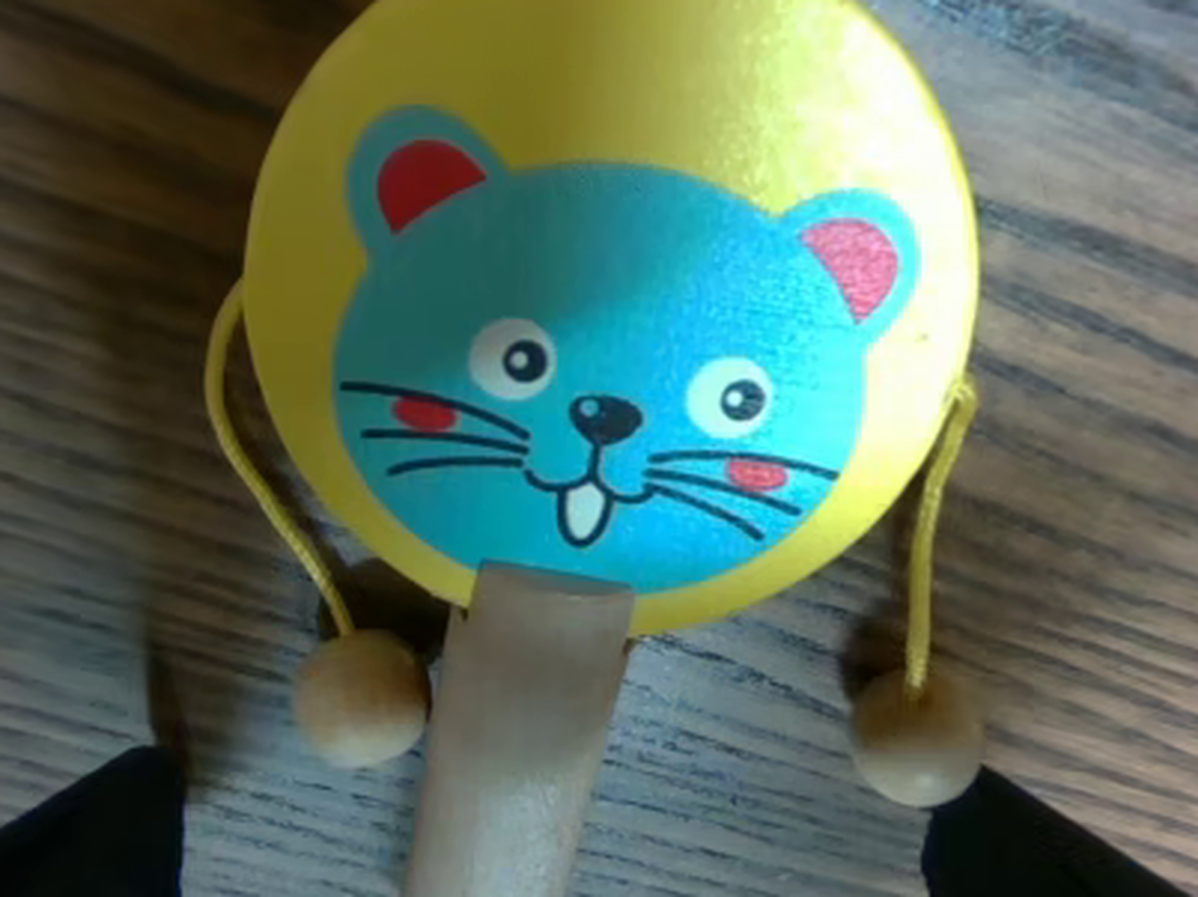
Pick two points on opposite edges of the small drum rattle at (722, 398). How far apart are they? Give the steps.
True size ~ 5.6 cm
Opposite edges: (274, 525), (968, 329)
Size in the image = sqrt((968 - 274)**2 + (525 - 329)**2) = 721 px
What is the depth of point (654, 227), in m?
0.06
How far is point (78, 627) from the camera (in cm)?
9.0
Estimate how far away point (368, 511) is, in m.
0.07
